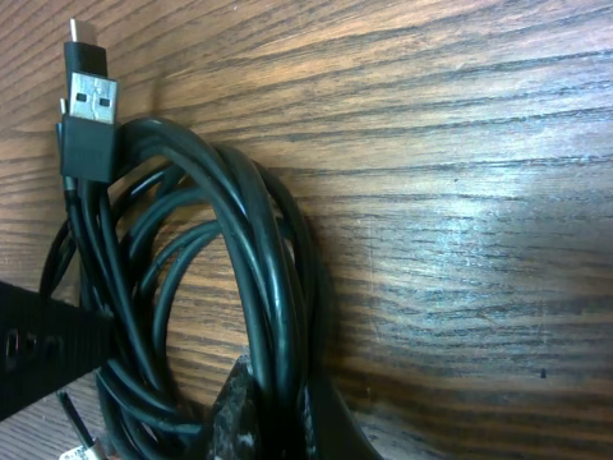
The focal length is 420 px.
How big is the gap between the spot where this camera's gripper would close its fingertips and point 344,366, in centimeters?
1.9

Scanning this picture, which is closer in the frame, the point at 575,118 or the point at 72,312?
the point at 575,118

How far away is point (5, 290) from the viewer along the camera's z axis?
0.107 metres

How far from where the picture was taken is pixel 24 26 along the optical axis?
0.199m

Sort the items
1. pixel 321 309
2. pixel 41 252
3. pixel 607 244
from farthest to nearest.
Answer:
pixel 41 252 > pixel 321 309 > pixel 607 244

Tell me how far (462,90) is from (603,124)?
0.029m

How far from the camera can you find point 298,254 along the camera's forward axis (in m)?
0.107

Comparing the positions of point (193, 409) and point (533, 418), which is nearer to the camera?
point (533, 418)

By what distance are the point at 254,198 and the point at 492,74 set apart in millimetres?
61

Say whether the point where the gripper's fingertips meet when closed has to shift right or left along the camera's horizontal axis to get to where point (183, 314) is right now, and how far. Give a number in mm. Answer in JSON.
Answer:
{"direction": "left", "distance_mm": 39}

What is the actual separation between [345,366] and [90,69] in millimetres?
113

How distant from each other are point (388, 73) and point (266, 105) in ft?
0.126

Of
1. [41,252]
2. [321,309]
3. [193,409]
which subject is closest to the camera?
[321,309]

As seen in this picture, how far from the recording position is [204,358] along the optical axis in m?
0.133

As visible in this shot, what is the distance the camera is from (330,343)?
0.366 feet

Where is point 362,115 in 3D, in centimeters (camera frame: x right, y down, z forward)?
(1.5, -3.0, 11.0)

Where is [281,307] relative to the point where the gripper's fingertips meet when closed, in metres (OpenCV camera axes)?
(-0.002, -0.019, -0.012)

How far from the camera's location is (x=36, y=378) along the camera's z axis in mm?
111

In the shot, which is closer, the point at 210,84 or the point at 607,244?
the point at 607,244

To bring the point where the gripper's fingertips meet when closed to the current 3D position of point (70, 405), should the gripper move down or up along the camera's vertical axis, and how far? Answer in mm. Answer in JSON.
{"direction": "down", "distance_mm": 37}

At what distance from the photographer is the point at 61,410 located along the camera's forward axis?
6.67 inches

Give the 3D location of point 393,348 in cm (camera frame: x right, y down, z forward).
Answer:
(2.2, 2.9, 10.4)

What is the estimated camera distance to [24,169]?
192 millimetres

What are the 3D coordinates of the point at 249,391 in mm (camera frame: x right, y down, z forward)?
(-10, 29, 75)

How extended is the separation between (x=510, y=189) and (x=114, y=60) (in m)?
0.153

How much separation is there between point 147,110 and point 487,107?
11.6 centimetres

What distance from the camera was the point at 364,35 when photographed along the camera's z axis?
0.364ft
